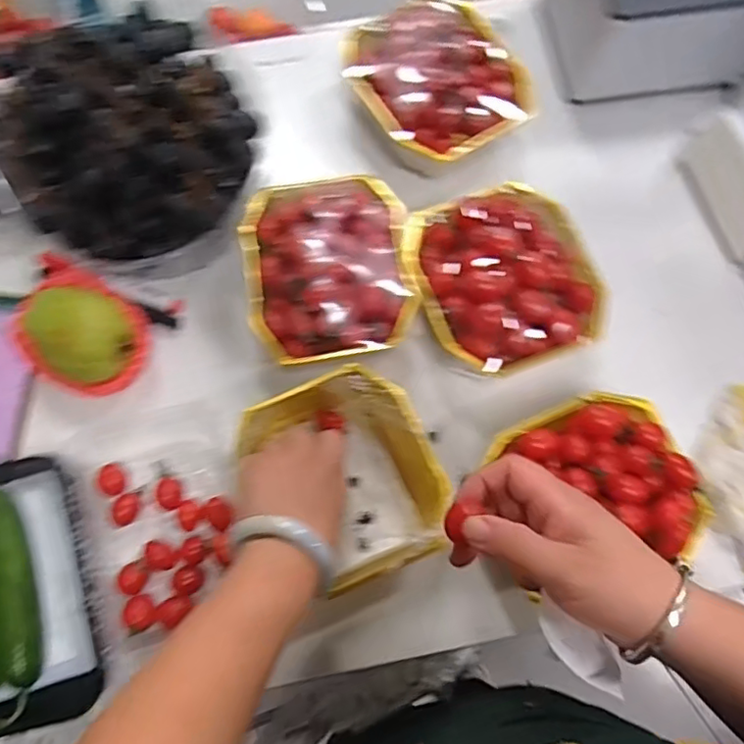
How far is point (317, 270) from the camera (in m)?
0.483
